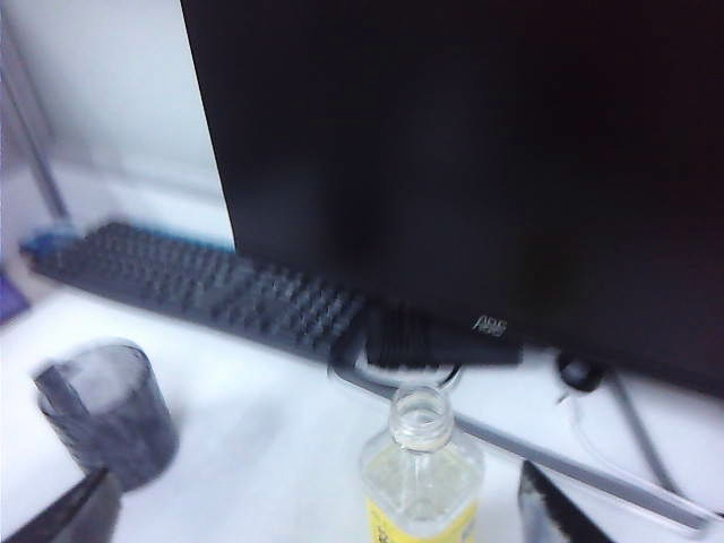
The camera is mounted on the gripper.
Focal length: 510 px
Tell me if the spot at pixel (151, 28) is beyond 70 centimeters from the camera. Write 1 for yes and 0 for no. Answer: 0
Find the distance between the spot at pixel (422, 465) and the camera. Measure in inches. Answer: 10.0 inches, roughly.
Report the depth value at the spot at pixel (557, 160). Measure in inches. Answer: Somewhere near 12.4 inches.
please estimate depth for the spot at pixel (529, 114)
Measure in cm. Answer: Around 30.8 centimeters.
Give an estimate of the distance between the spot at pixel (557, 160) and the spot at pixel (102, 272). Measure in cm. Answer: I'd say 54.2 centimeters.
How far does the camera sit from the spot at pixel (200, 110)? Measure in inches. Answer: It's about 23.8 inches away.
